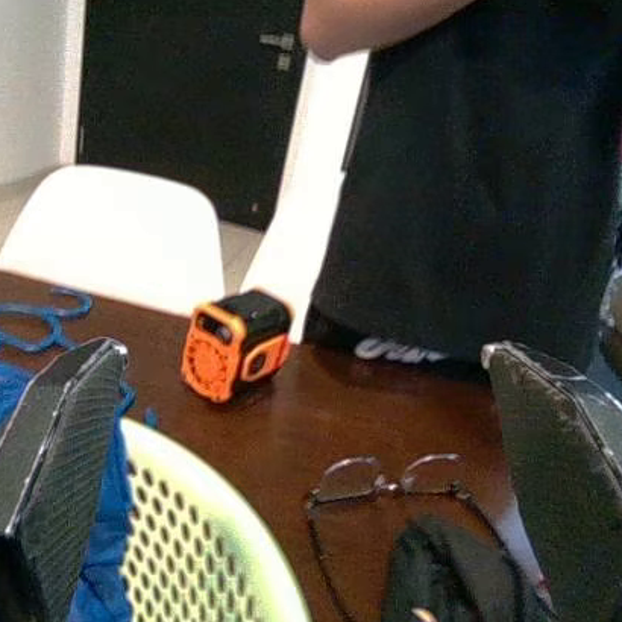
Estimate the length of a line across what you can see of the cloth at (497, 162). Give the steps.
Physical size ≈ 26.3 cm
Edge pixels: (358, 134), (616, 187)
Size in pixels = sqrt((616 - 358)^2 + (187 - 134)^2) = 263 px
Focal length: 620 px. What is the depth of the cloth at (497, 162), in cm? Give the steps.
Distance = focal length * physical size / size in pixels = 620 * 26.3 / 263 = 62.0 cm
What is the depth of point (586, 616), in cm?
7.8
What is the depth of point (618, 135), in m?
0.60
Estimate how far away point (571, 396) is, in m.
0.09
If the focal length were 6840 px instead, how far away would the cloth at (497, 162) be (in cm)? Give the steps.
Distance = focal length * physical size / size in pixels = 6840 * 26.3 / 263 = 684.0 cm
